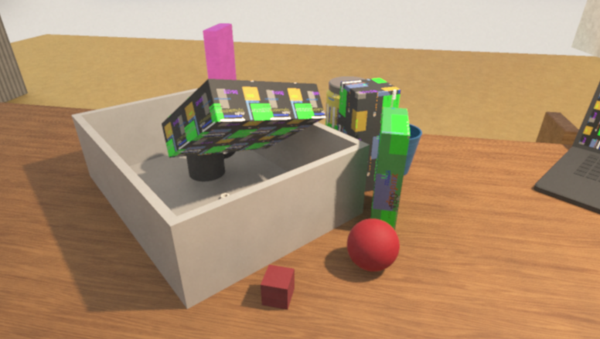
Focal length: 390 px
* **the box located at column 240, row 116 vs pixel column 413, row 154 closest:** the box located at column 240, row 116
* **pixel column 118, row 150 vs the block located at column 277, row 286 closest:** the block located at column 277, row 286
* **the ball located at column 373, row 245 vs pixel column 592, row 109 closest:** the ball located at column 373, row 245
